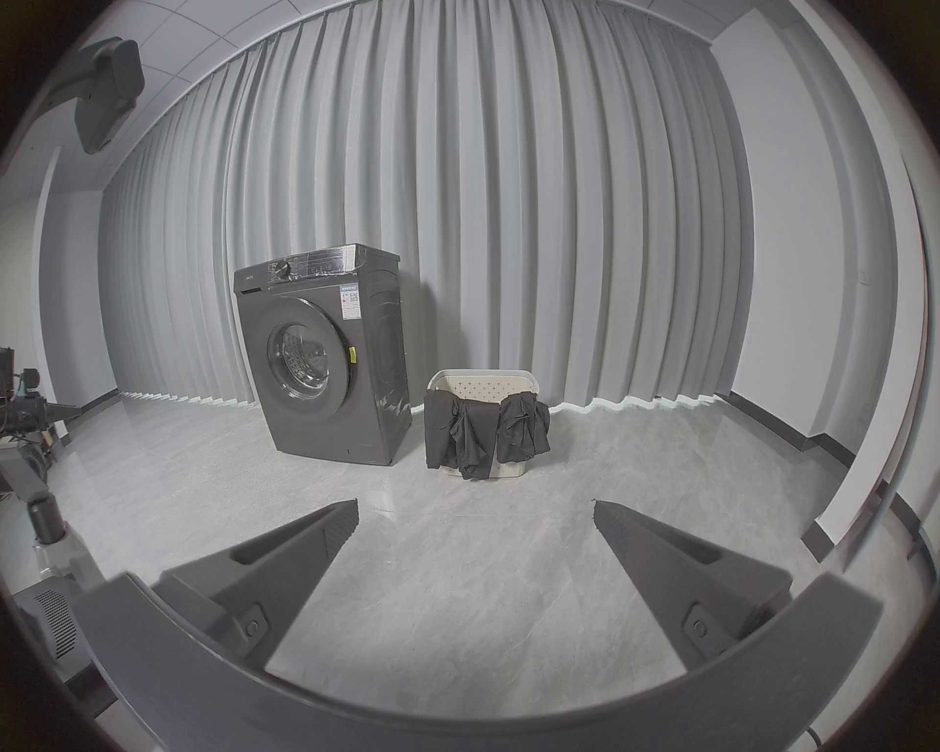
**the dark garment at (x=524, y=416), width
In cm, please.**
Approx. 16.1 centimetres.

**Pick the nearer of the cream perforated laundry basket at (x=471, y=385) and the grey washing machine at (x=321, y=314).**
The grey washing machine.

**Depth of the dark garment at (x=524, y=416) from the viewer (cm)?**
Approx. 75.5 centimetres.

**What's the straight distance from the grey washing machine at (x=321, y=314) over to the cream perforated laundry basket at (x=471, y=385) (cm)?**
Approx. 62.4 centimetres.

